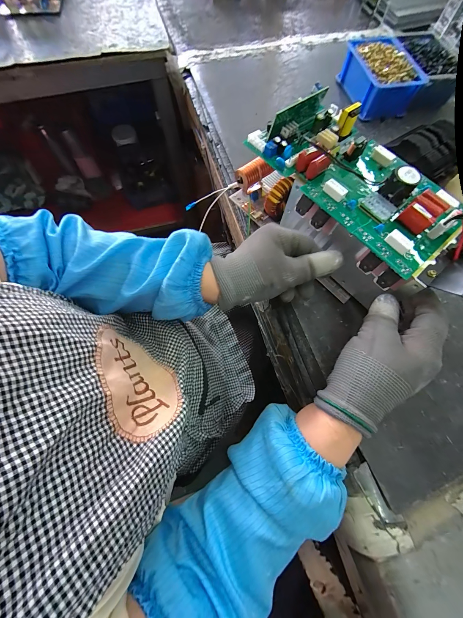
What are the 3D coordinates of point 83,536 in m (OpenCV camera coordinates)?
(-0.086, 0.133, 0.138)

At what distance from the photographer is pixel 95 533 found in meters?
0.141

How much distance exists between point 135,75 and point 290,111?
0.526 meters

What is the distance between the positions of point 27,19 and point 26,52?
12.0 centimetres

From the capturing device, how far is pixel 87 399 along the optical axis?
0.173 meters

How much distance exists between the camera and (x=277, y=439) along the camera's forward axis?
213 mm

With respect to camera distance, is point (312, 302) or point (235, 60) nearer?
point (312, 302)

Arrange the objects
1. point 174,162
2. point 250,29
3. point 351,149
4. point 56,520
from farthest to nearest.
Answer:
point 174,162 > point 250,29 > point 351,149 > point 56,520

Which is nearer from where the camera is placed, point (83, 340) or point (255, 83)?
point (83, 340)

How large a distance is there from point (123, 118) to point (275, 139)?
1.058 m

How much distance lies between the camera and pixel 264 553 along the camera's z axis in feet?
0.646

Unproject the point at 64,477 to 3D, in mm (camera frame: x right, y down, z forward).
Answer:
(-106, 107, 151)

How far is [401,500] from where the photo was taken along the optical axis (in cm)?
22.3

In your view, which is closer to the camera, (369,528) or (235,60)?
(369,528)

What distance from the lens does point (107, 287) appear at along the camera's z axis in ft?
0.825

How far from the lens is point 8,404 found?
0.139 m

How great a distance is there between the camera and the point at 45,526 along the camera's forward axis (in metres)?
0.137

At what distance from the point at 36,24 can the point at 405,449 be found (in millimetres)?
1062

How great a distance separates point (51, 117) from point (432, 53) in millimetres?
1348

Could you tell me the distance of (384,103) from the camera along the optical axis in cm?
44.2

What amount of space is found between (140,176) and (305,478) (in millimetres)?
1200

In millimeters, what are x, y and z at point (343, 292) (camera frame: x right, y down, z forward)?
(150, -21, 317)

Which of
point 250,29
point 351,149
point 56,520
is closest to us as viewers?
point 56,520
